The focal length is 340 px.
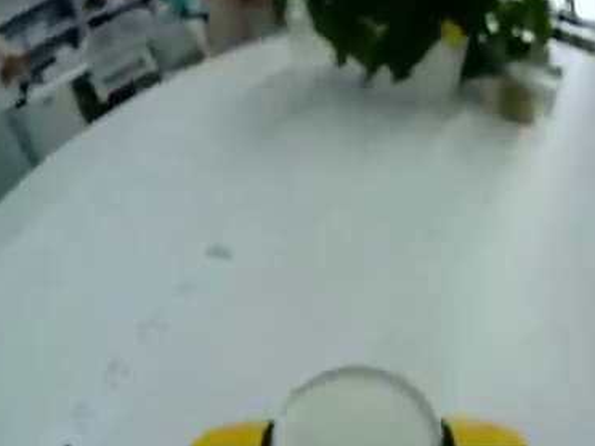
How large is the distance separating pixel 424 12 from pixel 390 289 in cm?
31.8

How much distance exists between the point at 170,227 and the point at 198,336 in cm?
13.0

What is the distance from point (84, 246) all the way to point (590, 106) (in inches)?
34.31

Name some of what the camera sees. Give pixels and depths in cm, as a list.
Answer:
- white pot [437, 69]: 40.3 cm
- broad white bench [329, 252]: 25.8 cm
- paper cup [358, 445]: 8.2 cm
- small tan vase [522, 92]: 37.7 cm

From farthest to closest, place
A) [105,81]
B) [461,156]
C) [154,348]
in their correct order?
[105,81]
[461,156]
[154,348]

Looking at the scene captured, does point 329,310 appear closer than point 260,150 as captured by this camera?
Yes

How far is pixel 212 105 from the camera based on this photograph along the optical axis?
54.6cm

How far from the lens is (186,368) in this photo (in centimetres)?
20.2

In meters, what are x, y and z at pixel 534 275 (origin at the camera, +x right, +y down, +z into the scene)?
(0.180, 0.034, 0.213)

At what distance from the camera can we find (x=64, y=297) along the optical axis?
26.9cm

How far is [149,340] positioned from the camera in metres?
0.221

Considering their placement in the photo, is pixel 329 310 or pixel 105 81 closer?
pixel 329 310

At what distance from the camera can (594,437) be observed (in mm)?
115

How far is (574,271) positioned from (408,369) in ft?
0.558

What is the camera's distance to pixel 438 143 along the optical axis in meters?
0.363

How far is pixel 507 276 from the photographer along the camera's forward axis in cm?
21.7

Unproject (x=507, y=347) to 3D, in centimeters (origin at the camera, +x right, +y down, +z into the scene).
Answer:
(13.3, 7.6, 17.6)

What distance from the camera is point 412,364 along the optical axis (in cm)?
18.1
